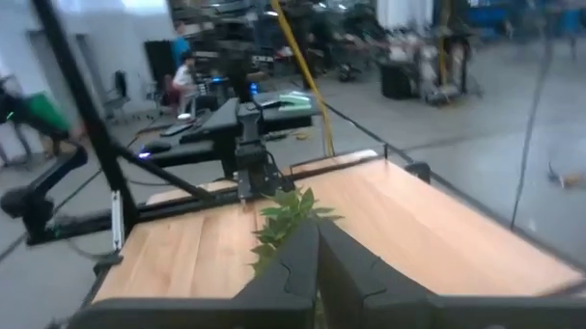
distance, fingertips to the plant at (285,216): 32 cm
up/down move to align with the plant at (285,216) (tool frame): down: 15 cm
